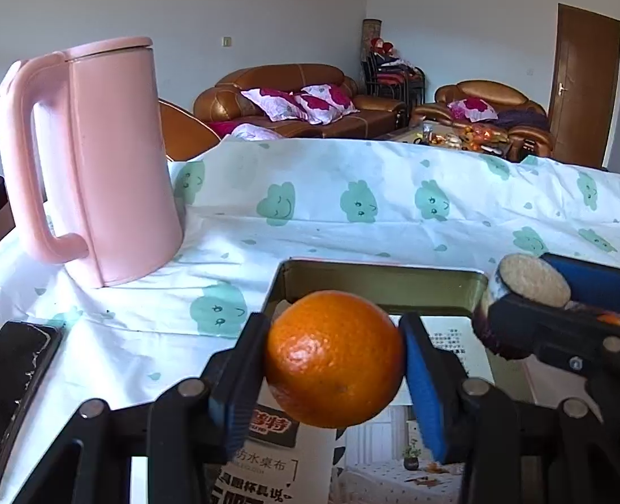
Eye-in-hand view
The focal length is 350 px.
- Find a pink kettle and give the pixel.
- 100,164
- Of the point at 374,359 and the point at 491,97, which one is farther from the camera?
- the point at 491,97
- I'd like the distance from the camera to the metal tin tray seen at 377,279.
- 24.3 centimetres
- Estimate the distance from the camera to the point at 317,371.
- 9.3 centimetres
